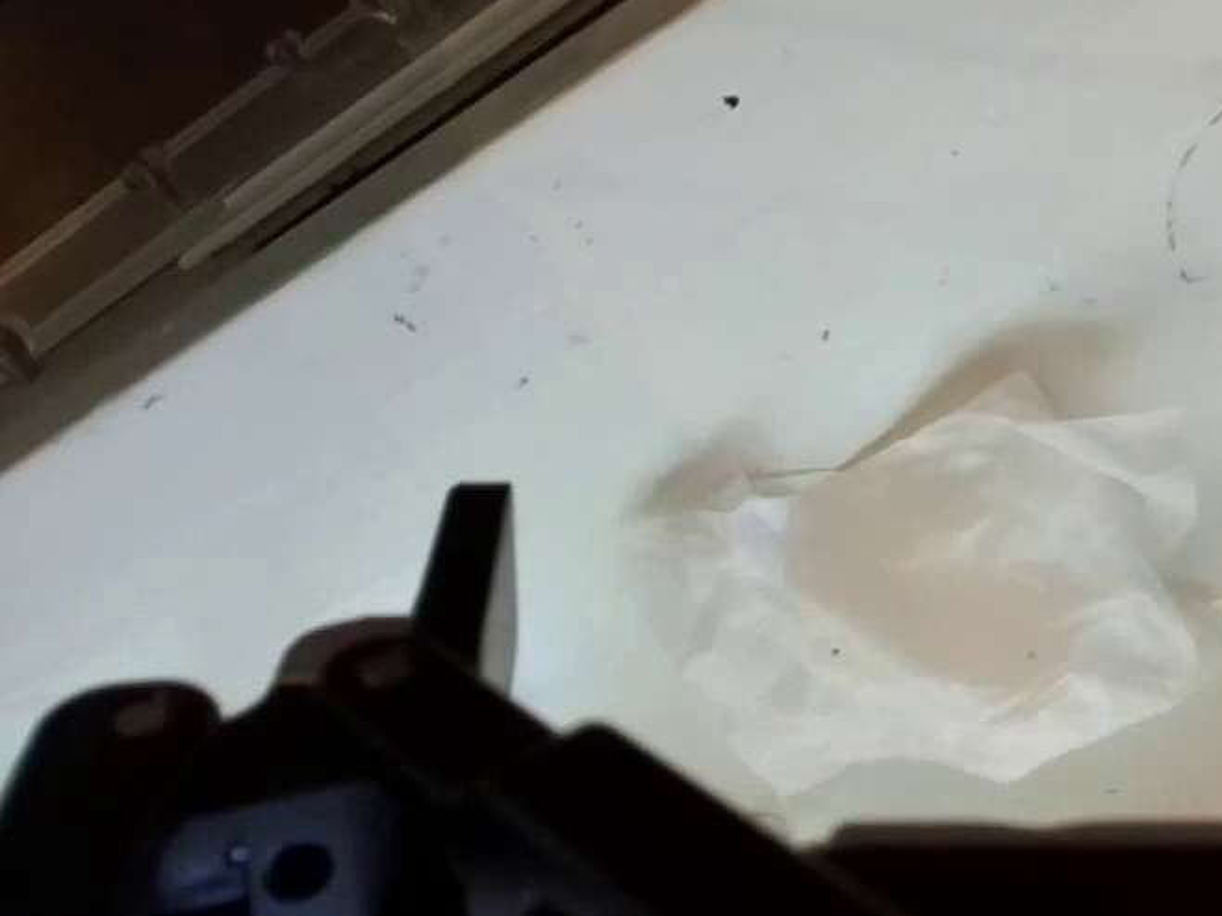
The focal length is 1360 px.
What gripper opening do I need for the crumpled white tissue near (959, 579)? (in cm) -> 10.0 centimeters
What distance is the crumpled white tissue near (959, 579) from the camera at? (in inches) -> 15.2 inches
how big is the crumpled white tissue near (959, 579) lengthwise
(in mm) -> 152 millimeters
